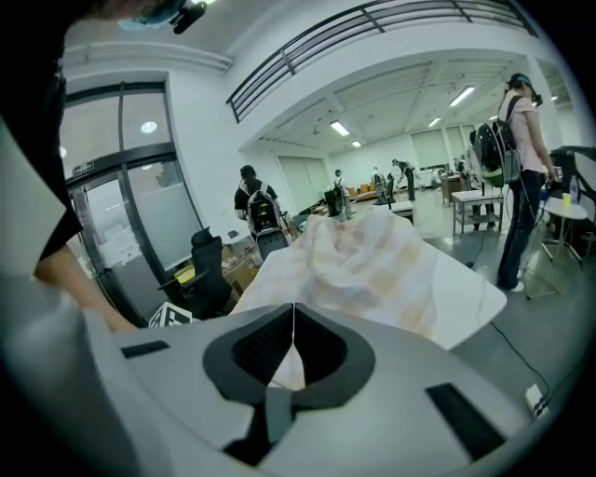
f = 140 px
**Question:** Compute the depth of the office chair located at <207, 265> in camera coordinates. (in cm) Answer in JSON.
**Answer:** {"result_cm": 136}

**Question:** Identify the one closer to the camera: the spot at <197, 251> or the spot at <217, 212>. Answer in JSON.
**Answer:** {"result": "spot at <197, 251>"}

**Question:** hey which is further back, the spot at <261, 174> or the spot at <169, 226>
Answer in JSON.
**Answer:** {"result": "spot at <261, 174>"}

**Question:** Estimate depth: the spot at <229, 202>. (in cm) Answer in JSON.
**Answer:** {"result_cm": 245}

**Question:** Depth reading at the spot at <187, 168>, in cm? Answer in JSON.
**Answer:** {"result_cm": 186}

